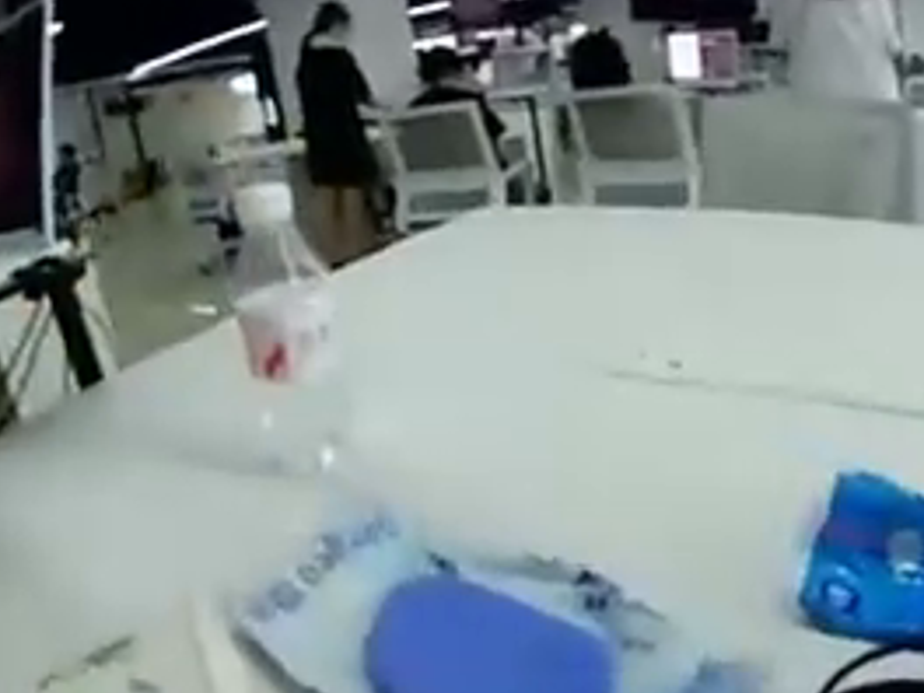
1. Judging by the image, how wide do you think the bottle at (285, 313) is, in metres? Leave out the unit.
0.054
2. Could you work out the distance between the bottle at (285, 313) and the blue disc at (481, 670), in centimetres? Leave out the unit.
23.8
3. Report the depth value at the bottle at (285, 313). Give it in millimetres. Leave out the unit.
422
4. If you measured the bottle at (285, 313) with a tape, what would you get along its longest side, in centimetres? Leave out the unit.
18.0
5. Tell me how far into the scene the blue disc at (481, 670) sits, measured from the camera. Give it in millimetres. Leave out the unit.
265
